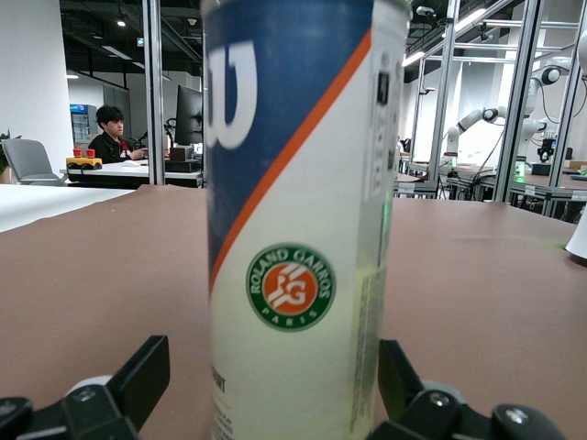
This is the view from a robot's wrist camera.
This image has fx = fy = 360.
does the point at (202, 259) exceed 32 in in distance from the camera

no

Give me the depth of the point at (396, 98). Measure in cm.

12 cm

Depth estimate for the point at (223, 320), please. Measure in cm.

13 cm

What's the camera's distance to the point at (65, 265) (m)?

0.46 m

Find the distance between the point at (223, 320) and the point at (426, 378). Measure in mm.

200 mm

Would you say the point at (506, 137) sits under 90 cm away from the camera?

no

